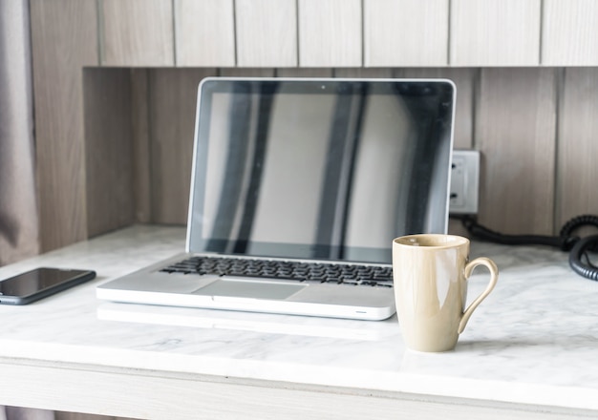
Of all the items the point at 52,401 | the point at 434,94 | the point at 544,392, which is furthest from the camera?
the point at 434,94

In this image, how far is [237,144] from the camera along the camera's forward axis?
4.20 ft

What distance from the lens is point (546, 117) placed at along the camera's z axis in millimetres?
1368

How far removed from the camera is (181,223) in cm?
158

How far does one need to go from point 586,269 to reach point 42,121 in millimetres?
908

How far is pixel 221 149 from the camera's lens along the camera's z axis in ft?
4.21

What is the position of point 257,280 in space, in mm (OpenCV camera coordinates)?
(-55, 93, 1100)

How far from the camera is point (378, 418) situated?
818mm

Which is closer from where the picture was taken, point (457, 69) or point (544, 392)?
point (544, 392)

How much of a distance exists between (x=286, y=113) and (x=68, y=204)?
0.45 metres

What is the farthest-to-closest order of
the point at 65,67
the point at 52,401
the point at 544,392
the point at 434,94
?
the point at 65,67 → the point at 434,94 → the point at 52,401 → the point at 544,392

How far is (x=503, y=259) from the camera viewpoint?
50.5 inches

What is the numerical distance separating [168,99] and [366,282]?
2.16 feet

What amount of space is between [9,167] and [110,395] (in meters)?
0.62

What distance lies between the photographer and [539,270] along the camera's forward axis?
121 centimetres

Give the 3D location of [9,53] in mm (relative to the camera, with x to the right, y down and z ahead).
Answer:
(-474, -255, 1354)

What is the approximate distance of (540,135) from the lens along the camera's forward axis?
1.38 m

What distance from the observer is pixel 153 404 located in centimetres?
89

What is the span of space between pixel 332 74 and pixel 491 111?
28cm

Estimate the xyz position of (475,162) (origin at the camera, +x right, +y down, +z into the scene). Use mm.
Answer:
(299, -80, 1405)

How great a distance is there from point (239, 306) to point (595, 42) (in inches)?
24.0

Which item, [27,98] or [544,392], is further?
[27,98]

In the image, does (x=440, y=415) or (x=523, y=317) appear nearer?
(x=440, y=415)
